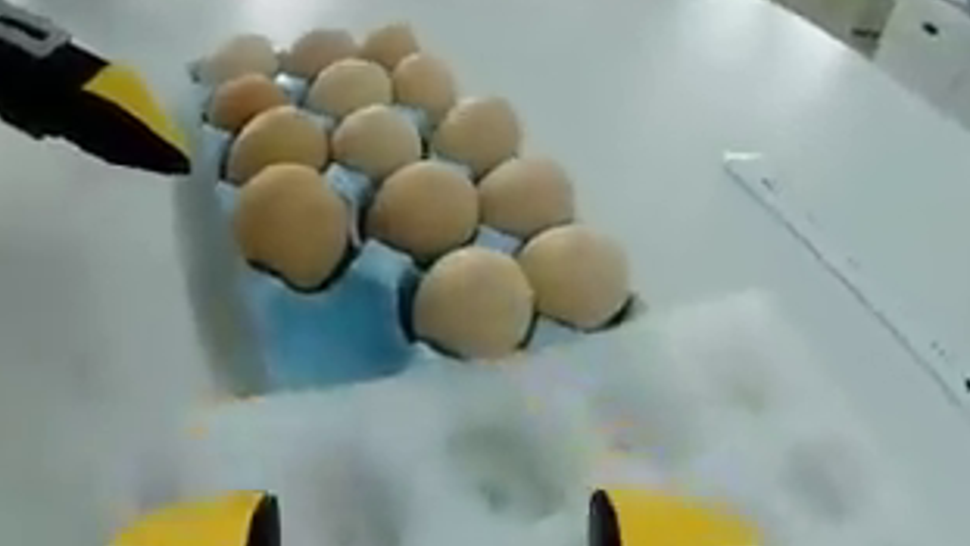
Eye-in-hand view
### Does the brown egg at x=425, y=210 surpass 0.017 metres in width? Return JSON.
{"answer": true}

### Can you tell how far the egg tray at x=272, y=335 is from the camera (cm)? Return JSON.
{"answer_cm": 20.8}

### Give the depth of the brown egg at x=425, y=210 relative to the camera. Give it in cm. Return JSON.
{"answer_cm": 24.9}

